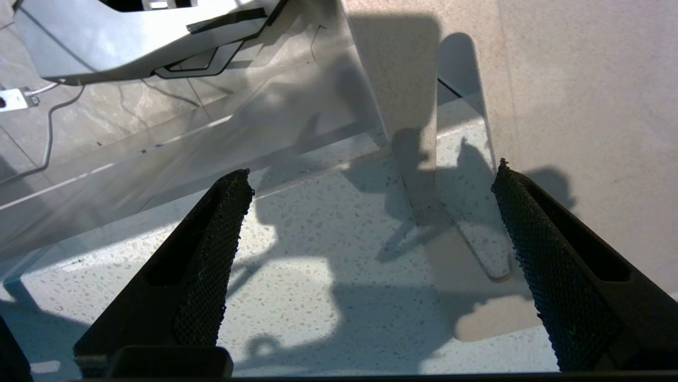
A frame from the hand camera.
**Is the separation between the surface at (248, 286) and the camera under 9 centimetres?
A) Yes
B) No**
B

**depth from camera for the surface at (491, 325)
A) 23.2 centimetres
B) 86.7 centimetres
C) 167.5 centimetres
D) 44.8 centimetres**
A

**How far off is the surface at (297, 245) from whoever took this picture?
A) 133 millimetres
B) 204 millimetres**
B

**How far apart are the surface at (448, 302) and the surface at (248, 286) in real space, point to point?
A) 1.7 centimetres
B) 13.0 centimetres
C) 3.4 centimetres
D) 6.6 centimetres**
B

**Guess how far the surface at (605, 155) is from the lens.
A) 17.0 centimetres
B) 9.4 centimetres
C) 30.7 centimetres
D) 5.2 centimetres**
A

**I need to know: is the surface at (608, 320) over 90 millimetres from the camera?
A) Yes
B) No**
B

